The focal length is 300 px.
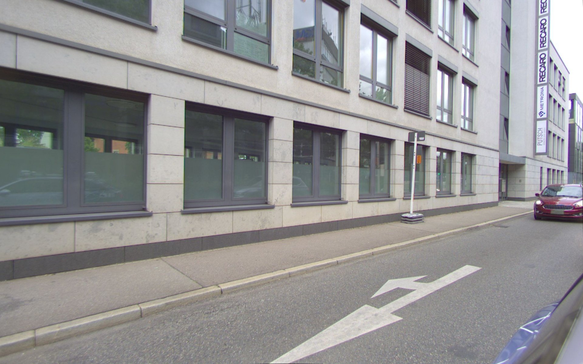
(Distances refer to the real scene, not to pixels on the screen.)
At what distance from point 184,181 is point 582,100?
195 ft

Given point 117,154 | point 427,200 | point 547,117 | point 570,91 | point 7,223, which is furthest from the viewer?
point 570,91

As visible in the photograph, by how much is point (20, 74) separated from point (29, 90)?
2069 millimetres

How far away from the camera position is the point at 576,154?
135ft

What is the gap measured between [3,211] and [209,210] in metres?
2.98

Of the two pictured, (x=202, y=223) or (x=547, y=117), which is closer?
(x=202, y=223)

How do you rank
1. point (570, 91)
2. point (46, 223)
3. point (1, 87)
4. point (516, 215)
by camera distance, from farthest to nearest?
point (570, 91) > point (516, 215) > point (1, 87) > point (46, 223)

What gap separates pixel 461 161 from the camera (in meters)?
14.2

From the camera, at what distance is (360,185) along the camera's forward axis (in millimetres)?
9517

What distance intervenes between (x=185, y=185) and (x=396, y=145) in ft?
24.7

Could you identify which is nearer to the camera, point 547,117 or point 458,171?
point 458,171

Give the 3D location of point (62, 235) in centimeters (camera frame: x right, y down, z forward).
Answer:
(-330, 81, 442)

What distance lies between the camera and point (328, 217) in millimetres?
8170

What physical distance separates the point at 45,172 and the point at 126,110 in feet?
11.1

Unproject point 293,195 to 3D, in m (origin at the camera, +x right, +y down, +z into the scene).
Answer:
(0.15, 0.41, 7.62)

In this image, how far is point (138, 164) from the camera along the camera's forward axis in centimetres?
530

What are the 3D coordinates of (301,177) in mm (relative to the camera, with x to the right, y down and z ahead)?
(360, -23, 7851)

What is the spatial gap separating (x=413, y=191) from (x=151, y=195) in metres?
8.48

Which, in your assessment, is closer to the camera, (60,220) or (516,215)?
(60,220)

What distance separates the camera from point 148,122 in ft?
17.5

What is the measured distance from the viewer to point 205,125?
9519mm

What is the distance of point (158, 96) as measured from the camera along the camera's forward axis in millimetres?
5280

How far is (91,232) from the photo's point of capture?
4642 millimetres
